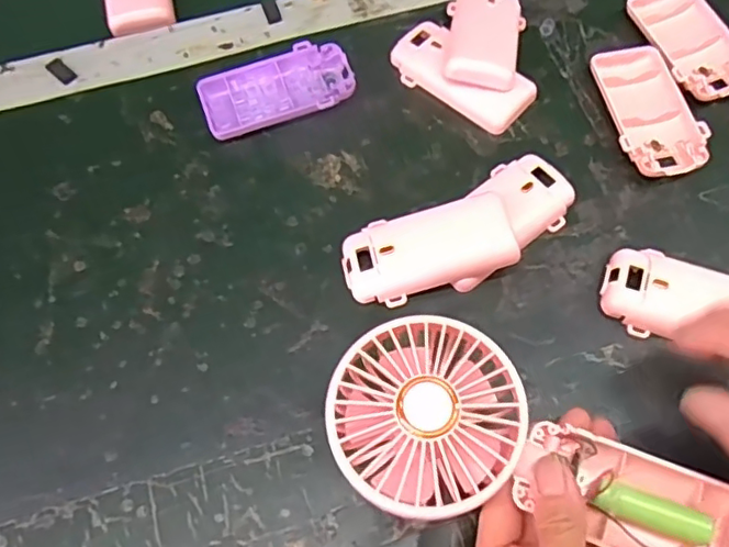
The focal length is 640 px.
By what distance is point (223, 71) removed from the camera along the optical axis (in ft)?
1.374

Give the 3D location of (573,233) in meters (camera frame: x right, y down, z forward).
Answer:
(0.121, -0.023, 0.367)

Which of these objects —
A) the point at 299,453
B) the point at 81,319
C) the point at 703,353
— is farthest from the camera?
the point at 81,319

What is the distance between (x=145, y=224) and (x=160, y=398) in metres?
0.107

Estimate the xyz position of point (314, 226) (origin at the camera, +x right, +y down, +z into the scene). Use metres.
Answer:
(-0.029, -0.027, 0.379)

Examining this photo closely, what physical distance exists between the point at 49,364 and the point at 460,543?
23.2 centimetres

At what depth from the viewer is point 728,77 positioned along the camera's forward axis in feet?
1.305

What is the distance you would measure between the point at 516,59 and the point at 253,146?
0.176 meters

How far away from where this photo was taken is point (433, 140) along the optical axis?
15.78 inches

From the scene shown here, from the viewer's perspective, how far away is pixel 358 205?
384mm

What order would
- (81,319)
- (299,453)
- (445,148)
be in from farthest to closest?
1. (445,148)
2. (81,319)
3. (299,453)

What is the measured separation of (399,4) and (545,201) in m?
0.186

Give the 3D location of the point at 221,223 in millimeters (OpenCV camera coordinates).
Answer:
(-84, -30, 384)

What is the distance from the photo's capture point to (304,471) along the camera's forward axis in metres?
0.319

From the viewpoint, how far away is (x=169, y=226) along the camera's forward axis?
38.4 centimetres

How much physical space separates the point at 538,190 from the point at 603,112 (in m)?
0.083

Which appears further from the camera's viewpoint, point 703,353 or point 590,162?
point 590,162

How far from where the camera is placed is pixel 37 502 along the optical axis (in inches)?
12.59

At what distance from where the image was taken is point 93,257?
1.230ft

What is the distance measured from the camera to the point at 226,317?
1.172 ft

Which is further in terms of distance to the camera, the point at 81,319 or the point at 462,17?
the point at 462,17

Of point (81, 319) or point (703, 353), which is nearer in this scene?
point (703, 353)

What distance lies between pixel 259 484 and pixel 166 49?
0.293m
